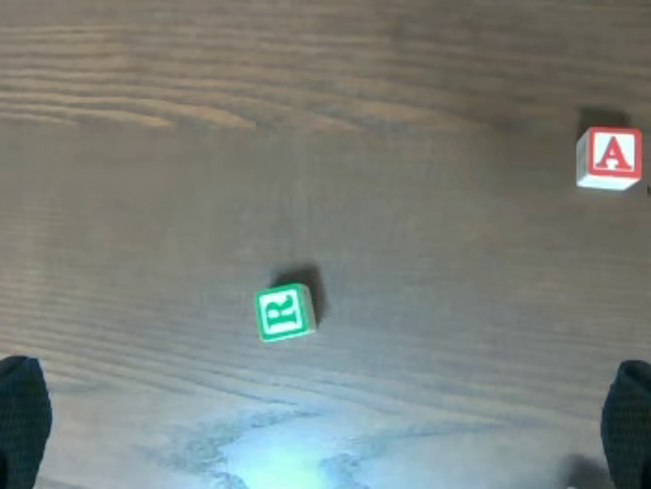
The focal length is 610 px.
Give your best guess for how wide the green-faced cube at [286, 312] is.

3.5 cm.

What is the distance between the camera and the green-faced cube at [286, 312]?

36.3 cm.

